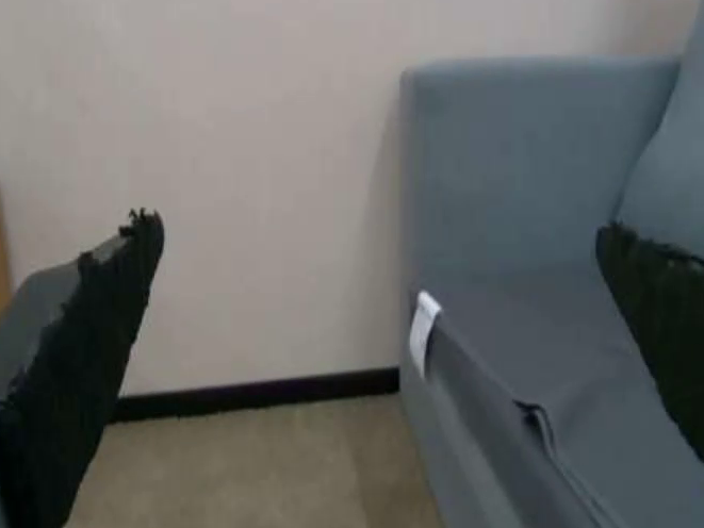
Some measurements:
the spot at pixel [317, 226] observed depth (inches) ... 45.3
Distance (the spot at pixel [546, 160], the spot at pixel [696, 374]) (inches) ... 38.9
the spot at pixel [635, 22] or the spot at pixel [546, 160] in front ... spot at pixel [546, 160]
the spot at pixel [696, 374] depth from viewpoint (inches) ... 3.6
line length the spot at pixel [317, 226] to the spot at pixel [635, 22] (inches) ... 31.2
